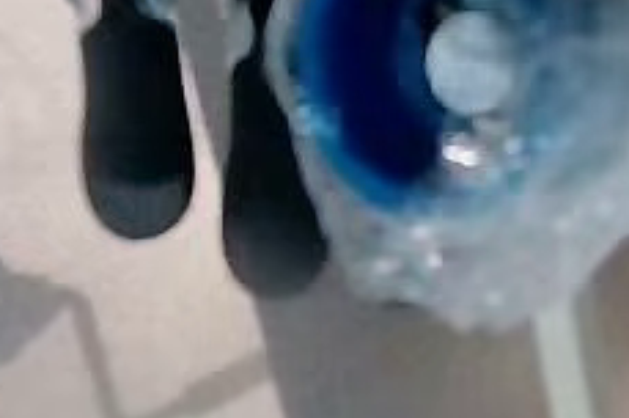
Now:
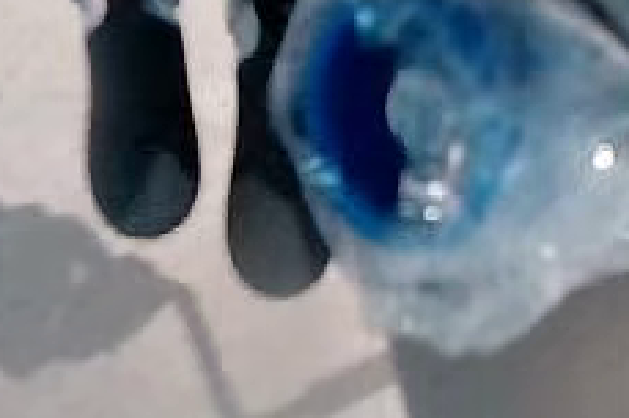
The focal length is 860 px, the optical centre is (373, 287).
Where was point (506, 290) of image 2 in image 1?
moved
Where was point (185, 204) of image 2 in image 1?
on the gripper
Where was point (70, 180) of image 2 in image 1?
out of view
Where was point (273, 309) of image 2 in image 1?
[148, 315]
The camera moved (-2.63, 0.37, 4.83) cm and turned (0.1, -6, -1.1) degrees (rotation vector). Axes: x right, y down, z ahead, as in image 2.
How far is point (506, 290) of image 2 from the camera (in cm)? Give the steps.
Match in image 1: it moved, so can't triangulate
Depth ≈ 15.1 cm
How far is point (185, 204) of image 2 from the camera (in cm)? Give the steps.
Match in image 1: it moves with the camera, so can't triangulate
Depth ≈ 15.8 cm
